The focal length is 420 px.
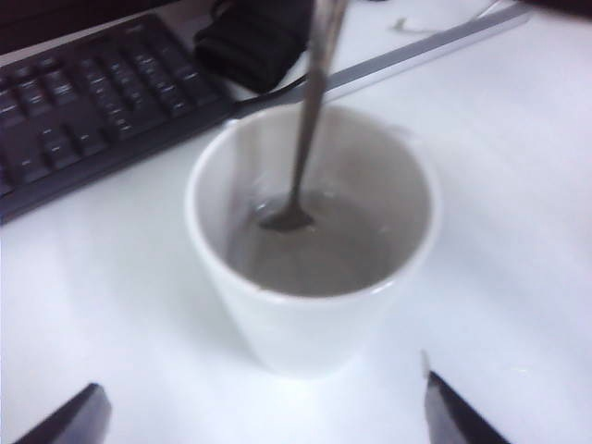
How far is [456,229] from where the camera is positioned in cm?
27.8

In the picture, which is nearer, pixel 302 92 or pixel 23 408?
pixel 23 408

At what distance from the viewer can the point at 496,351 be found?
9.27 inches

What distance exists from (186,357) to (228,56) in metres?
0.22

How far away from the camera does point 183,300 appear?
0.25 m

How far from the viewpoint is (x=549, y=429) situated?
8.43 inches

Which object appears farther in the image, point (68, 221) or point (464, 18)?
point (464, 18)

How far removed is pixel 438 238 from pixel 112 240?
0.21 meters

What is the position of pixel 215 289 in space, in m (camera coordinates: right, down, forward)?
(-0.053, 0.040, 0.253)

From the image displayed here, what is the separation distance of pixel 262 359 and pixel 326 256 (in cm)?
6.9

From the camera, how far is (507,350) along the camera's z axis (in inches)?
9.29

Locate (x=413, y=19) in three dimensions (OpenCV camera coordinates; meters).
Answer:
(0.104, -0.194, 0.403)

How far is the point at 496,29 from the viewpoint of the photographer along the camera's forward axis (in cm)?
39.8

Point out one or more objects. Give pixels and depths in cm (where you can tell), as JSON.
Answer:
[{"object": "black keyboard", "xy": [83, 102], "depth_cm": 30.1}, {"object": "spoon", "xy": [309, 112]}, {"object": "cup", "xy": [309, 320], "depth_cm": 13.1}]

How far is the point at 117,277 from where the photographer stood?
0.843ft

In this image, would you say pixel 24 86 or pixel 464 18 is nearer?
pixel 24 86

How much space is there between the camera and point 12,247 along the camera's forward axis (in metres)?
0.27

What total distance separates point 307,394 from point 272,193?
0.11 m
